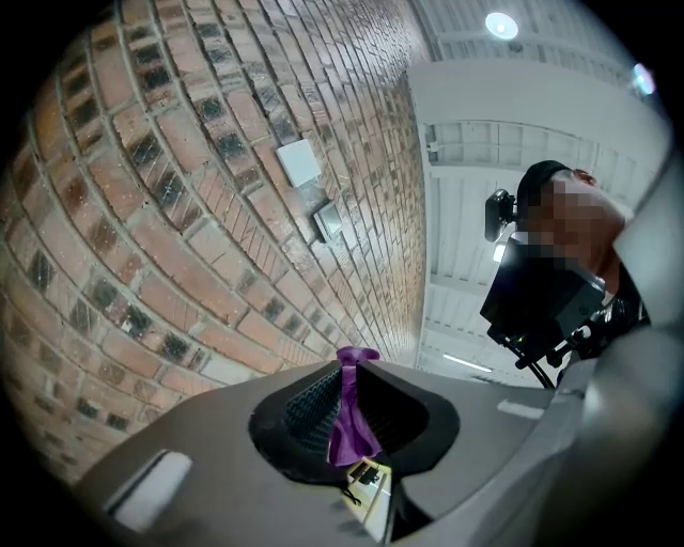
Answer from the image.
Check which of the thin purple strip at (347, 422) and pixel (468, 251) is farther from the camera.
Pixel (468, 251)
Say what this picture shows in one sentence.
A fisheye view from a grey and black gripper shows a purple object at its opening, with a brick wall on the left and a person wearing a dark cap and head-mounted equipment on the right.
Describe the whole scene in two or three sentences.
The wide-angle view looks up past a grey gripper body with a dark opening, where a purple object is visible. A brick wall with two small plates or boxes mounted on it fills the left side, and a white ceiling with lights is at the upper right. A person in a dark cap, with a blurred face and black equipment in front of them, is on the right.
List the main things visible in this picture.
Brick wall, wall plates, ceiling lights, person with head-mounted gear, grey and black gripper, purple object
